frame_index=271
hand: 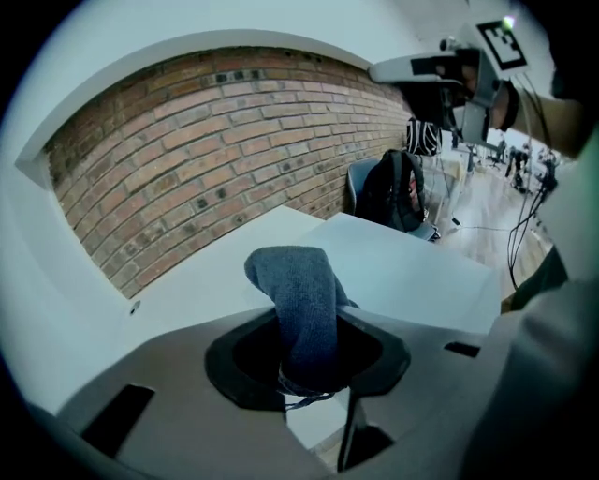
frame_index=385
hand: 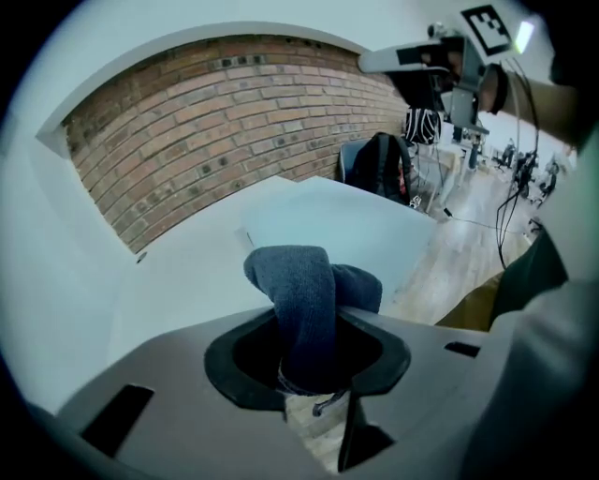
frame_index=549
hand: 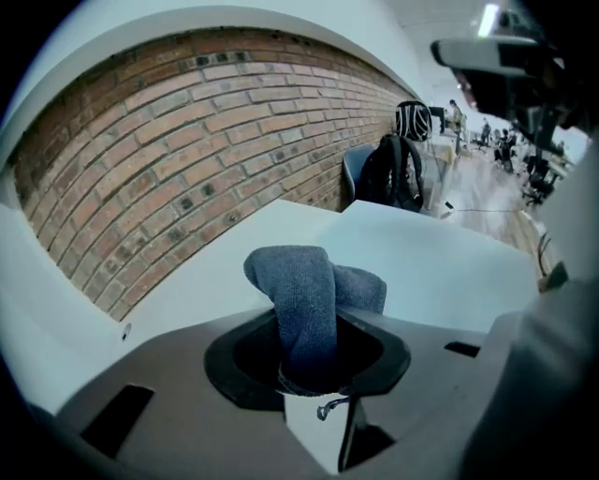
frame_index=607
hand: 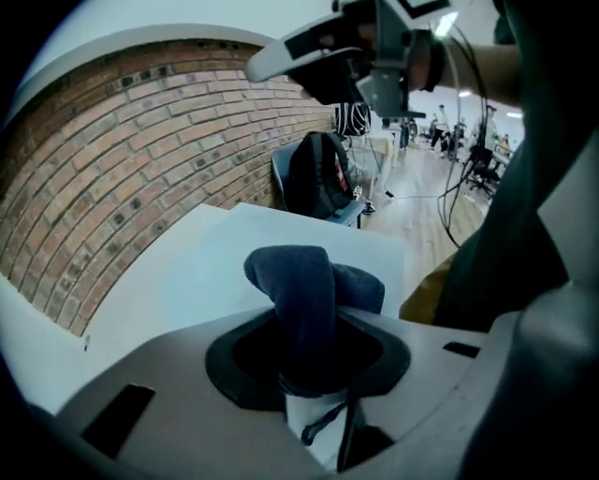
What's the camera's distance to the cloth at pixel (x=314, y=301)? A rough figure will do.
9 centimeters
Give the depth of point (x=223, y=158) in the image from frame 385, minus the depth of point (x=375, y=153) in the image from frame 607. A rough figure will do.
-72 centimeters
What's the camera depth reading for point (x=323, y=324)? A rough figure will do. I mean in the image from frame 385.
8 centimeters
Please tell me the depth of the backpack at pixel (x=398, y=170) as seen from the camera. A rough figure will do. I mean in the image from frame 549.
53 centimeters
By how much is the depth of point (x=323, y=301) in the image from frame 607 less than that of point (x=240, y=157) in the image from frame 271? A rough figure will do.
37 centimeters
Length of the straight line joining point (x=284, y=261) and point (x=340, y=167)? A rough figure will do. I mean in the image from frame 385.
90 centimeters
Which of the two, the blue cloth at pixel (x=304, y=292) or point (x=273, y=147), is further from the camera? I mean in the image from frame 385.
Point (x=273, y=147)
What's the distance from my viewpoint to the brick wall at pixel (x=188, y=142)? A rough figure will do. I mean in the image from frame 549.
29 centimeters
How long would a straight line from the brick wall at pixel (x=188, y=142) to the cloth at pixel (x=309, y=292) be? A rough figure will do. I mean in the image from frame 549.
49 centimeters
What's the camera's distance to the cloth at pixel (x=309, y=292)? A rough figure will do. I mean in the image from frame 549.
9 centimeters
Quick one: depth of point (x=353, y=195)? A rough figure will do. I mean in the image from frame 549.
74 centimeters
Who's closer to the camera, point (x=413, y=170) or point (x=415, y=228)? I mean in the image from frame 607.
Point (x=415, y=228)
